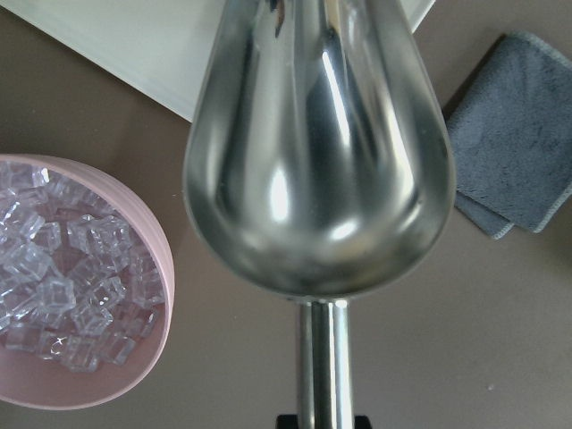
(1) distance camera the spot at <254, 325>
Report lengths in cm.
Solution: It's roughly 40.0 centimetres from the lens.
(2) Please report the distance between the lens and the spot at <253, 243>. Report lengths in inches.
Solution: Looks like 5.1 inches.
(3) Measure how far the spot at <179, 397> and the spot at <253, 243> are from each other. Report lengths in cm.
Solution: Around 36.9 centimetres, point to point.
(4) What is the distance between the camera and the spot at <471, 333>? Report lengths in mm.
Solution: Somewhere near 396 millimetres.
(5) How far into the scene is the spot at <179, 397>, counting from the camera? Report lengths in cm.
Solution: Roughly 43.3 centimetres from the viewpoint.
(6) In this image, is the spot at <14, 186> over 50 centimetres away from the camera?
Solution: Nope.
